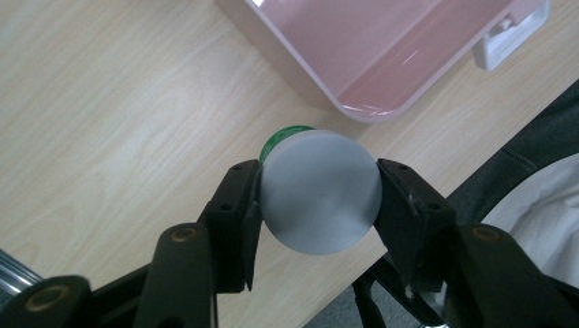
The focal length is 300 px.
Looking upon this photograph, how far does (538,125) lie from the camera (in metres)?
0.37

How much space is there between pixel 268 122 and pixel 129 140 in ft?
0.40

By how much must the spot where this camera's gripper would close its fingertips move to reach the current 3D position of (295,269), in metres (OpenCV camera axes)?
(-0.004, 0.101, 0.190)

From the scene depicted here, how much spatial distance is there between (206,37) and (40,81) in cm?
13.9

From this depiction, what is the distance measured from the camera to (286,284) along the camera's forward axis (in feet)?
1.00

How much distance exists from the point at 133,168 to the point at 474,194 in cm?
38.6

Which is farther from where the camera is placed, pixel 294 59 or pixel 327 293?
pixel 327 293

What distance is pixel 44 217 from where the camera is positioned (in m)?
0.26

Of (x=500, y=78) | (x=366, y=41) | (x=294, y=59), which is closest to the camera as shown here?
(x=294, y=59)

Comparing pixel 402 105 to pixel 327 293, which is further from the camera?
pixel 327 293

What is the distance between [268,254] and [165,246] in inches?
9.58

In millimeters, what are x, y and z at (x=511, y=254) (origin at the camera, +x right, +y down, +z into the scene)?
(46, 19, 61)

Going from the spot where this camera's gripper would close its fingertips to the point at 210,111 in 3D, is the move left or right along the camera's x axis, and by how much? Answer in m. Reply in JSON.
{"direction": "left", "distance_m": 0.079}

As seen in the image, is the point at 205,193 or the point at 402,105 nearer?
the point at 402,105

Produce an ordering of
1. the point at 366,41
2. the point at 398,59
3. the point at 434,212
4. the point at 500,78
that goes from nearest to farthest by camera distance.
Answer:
the point at 434,212 → the point at 398,59 → the point at 366,41 → the point at 500,78

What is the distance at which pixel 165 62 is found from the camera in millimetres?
247

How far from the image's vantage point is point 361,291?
20.58 inches

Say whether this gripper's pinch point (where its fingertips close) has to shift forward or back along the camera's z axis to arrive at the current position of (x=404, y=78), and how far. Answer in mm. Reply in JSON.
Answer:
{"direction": "forward", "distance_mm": 62}

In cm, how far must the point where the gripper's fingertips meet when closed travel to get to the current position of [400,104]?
6.6

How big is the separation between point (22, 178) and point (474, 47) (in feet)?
1.17

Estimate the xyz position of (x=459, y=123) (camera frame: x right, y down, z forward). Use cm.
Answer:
(16.7, -4.0, 29.0)

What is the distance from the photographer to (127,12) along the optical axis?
0.24 metres

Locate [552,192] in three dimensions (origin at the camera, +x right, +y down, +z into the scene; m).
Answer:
(0.311, 0.033, 0.348)

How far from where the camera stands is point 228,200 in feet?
0.26

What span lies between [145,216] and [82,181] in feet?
0.20

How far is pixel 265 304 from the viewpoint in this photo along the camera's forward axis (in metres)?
0.31

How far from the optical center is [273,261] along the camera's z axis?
0.980ft
